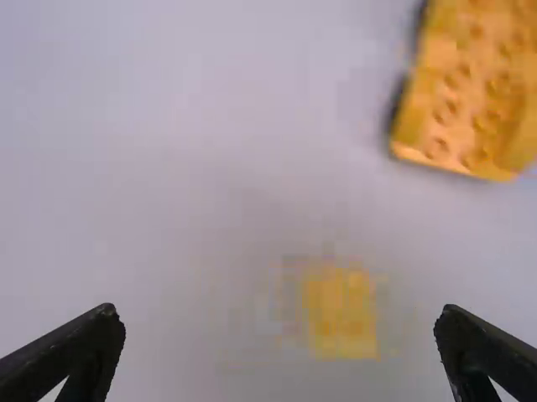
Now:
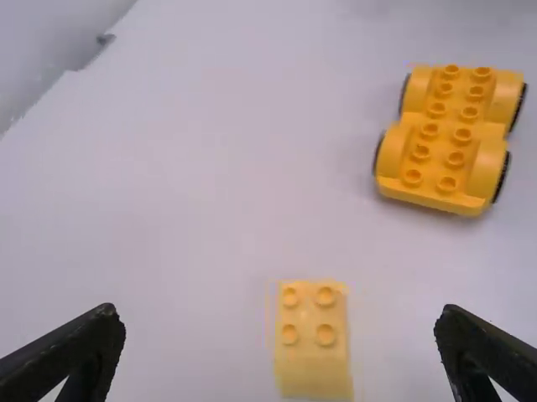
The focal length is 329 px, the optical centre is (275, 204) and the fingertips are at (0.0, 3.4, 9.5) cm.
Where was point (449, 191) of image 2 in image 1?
[478, 163]
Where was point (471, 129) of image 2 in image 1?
[512, 71]
